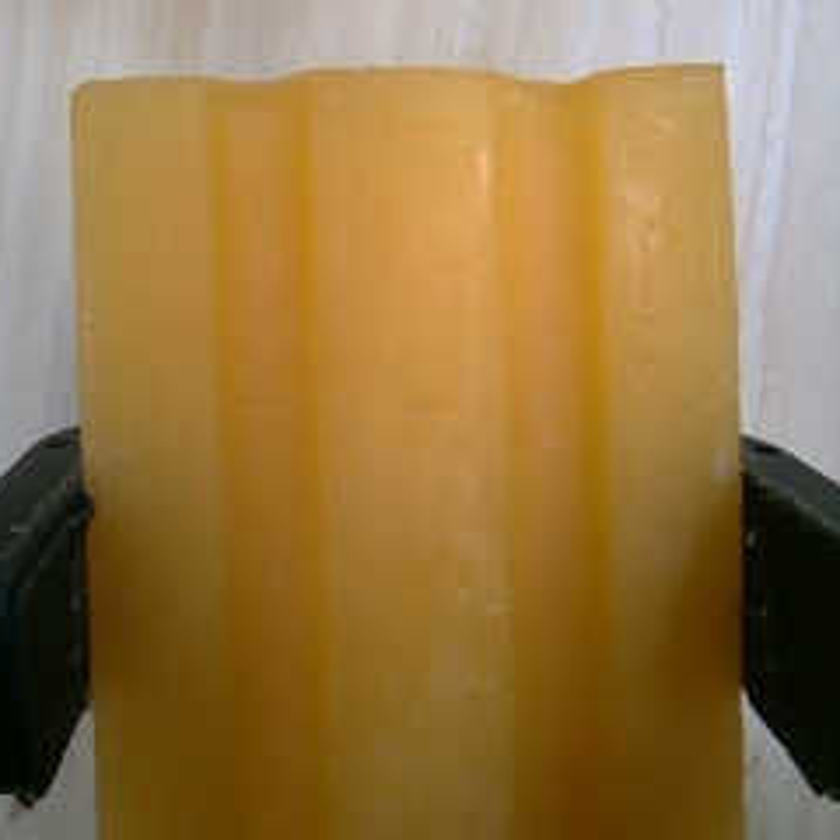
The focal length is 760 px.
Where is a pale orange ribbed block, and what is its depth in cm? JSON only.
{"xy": [411, 418], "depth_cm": 7.3}
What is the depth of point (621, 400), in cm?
7.6
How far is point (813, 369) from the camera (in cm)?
13.6
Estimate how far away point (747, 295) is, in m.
0.14
